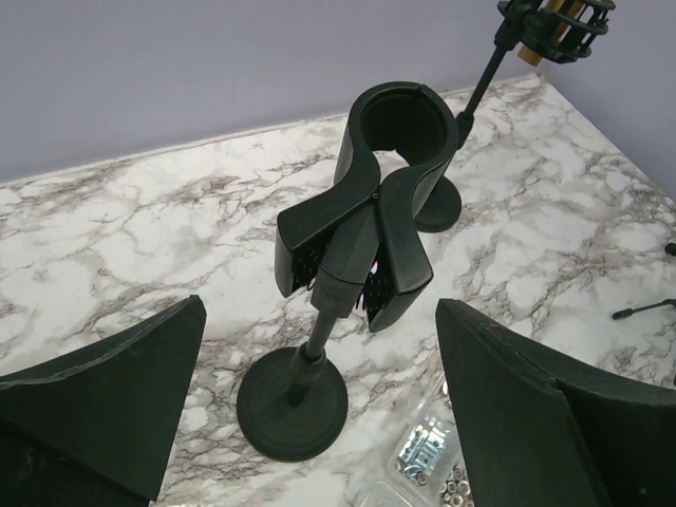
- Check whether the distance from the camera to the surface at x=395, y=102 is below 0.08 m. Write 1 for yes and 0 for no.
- 0
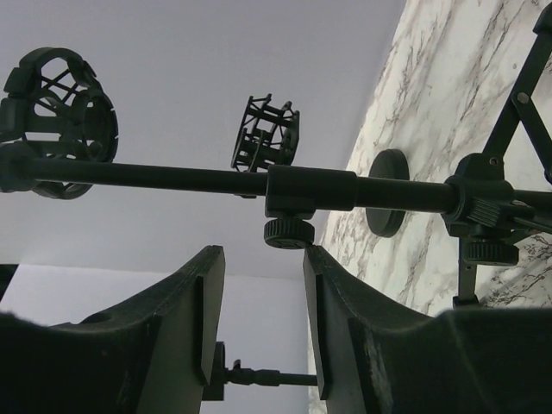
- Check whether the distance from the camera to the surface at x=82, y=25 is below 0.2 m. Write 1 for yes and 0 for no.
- 0
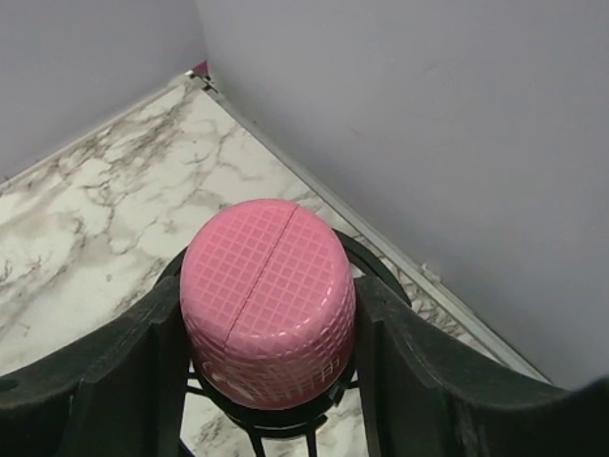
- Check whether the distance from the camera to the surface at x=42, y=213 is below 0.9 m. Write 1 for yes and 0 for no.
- 1
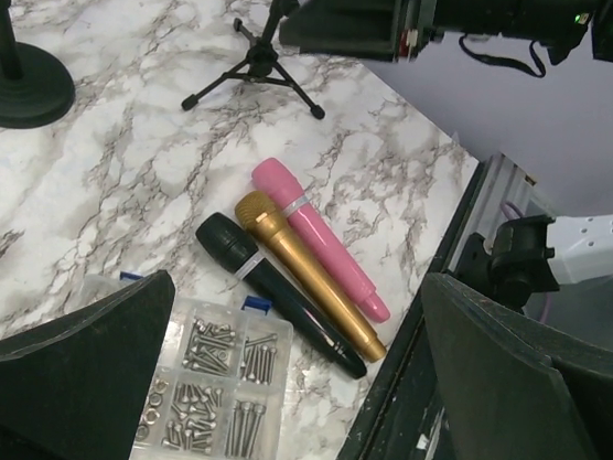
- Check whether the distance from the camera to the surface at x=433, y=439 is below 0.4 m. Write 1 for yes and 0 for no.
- 0
